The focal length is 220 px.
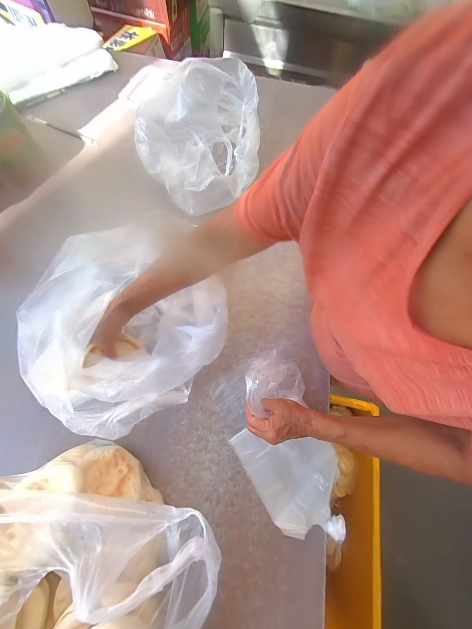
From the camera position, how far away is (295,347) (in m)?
0.50

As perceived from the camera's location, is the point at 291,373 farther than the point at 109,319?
Yes

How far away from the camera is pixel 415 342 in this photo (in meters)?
0.21

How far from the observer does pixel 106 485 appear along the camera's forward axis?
0.35 m

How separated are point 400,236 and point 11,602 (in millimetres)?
503

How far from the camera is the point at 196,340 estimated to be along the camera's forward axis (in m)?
0.35

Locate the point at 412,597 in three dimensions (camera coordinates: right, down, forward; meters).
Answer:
(1.041, 1.672, 1.354)

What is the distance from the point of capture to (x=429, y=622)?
1.28 meters

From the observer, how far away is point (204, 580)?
0.28 meters

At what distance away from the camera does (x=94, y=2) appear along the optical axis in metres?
1.24

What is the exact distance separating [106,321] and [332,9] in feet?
4.88

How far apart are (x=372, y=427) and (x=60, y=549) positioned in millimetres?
431

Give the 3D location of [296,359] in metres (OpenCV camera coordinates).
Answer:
(0.134, 0.098, 0.493)

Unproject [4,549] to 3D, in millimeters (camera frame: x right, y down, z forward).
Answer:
(-263, 267, 252)

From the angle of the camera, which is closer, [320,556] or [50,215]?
[320,556]

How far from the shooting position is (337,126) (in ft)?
0.59

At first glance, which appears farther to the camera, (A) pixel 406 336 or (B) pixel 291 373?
(B) pixel 291 373

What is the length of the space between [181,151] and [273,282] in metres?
0.42

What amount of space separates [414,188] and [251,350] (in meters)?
0.38

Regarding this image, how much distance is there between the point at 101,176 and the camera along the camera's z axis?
0.62 metres

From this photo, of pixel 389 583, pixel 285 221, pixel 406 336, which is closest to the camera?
pixel 406 336

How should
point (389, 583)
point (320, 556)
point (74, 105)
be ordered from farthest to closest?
1. point (389, 583)
2. point (74, 105)
3. point (320, 556)

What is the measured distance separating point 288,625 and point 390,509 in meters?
1.81
